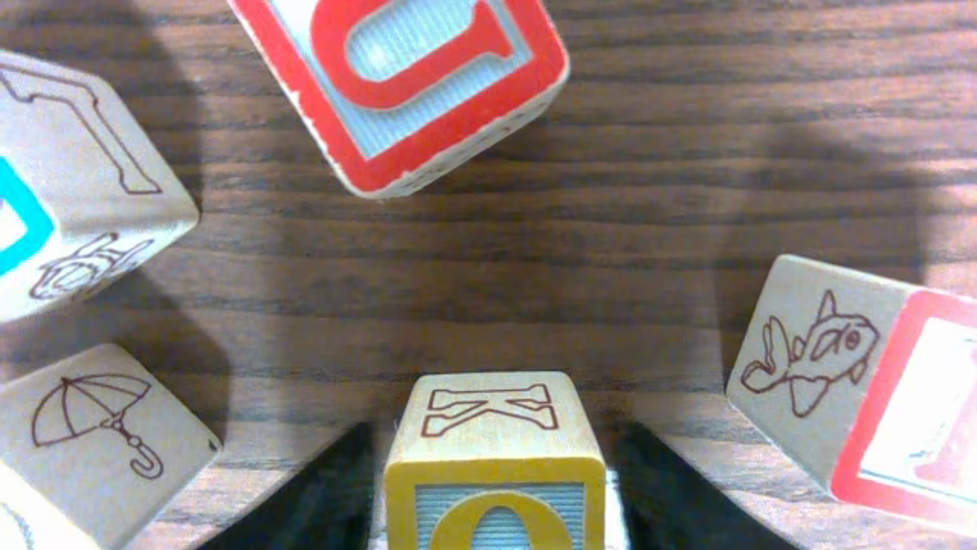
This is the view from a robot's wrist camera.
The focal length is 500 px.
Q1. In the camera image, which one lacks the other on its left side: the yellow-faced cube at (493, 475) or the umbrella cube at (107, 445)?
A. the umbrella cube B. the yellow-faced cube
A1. A

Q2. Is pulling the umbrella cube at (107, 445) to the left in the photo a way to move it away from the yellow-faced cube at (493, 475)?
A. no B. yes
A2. B

